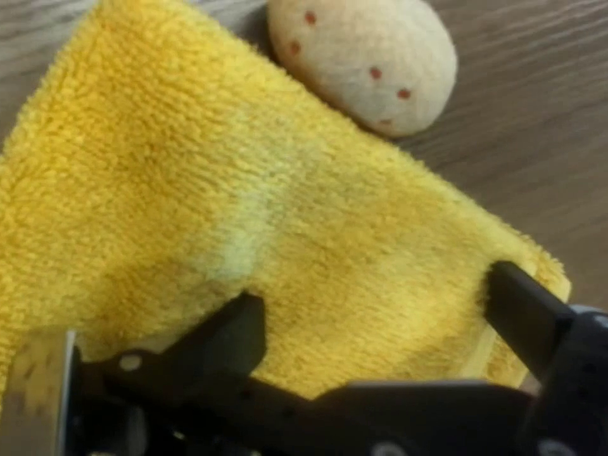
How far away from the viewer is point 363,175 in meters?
0.137

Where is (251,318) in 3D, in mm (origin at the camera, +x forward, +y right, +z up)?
(131, -15, -26)

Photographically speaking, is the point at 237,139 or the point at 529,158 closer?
the point at 237,139

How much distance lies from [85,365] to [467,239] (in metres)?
0.117

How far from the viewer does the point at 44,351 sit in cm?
9.9

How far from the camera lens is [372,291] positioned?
0.497ft

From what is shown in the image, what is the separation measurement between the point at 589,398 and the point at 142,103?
0.117 metres

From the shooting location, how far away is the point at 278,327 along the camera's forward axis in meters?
0.148

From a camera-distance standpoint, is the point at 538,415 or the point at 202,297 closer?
the point at 538,415

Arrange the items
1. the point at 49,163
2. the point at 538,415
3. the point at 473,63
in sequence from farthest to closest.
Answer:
the point at 473,63 > the point at 49,163 > the point at 538,415

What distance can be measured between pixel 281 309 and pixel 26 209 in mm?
77

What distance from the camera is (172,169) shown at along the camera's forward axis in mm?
125

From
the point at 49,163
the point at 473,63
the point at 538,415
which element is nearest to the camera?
the point at 538,415

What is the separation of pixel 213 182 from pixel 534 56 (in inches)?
4.68

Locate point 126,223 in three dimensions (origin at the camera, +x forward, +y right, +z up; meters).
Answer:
(0.128, -0.050, 0.001)

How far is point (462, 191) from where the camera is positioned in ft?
0.538

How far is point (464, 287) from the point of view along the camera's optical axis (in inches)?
6.26

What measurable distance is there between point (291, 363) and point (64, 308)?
71 mm

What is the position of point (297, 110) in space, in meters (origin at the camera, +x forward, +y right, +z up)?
(0.127, -0.002, 0.032)

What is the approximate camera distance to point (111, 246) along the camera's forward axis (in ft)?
0.423

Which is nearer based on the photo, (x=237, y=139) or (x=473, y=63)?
(x=237, y=139)

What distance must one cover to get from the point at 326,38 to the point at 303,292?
2.94 inches

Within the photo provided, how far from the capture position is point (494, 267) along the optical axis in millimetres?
158
